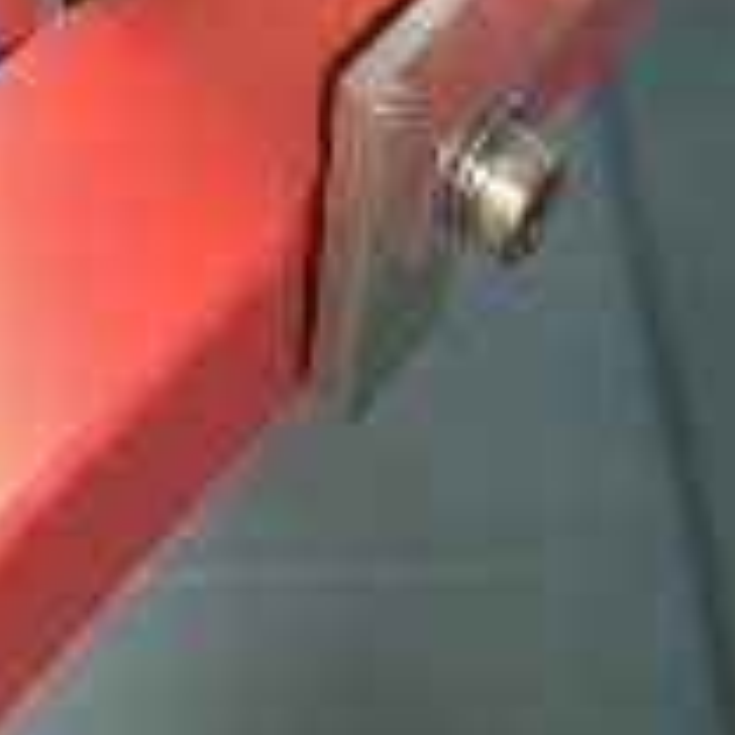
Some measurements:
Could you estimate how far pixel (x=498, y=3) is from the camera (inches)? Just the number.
4.8
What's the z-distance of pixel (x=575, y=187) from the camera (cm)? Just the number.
41.7
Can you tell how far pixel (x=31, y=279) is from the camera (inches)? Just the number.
4.7
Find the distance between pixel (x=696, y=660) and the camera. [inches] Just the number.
13.2
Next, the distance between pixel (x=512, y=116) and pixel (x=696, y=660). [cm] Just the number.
23.9
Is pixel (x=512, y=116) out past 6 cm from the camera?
Yes
